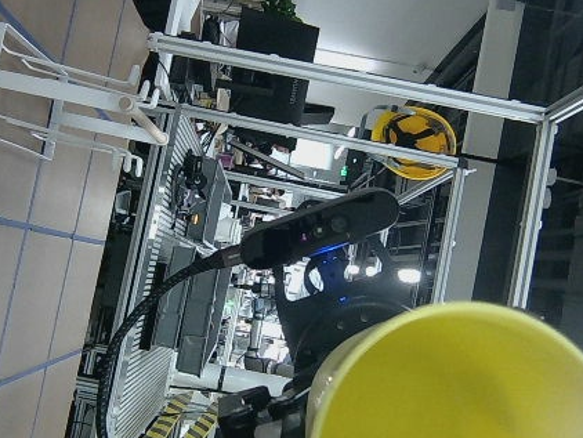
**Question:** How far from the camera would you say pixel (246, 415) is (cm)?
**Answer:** approx. 24.1 centimeters

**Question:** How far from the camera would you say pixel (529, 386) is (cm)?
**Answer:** approx. 19.9 centimeters

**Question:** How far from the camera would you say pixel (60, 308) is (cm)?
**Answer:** approx. 117.0 centimeters

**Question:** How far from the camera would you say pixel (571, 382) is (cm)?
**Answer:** approx. 18.9 centimeters

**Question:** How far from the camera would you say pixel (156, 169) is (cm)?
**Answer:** approx. 193.8 centimeters

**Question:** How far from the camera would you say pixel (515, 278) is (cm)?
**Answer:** approx. 134.5 centimeters

